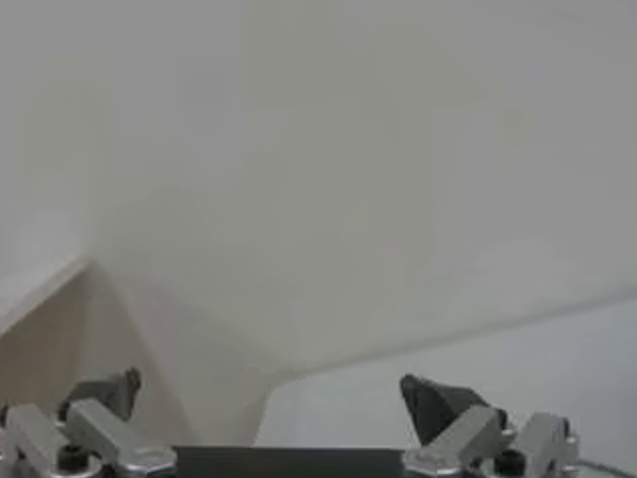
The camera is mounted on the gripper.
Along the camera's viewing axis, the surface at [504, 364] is 623 millimetres out.
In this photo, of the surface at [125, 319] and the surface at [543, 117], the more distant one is the surface at [125, 319].
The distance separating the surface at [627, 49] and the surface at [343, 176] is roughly 278 millimetres.
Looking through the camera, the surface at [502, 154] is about 656 millimetres away.
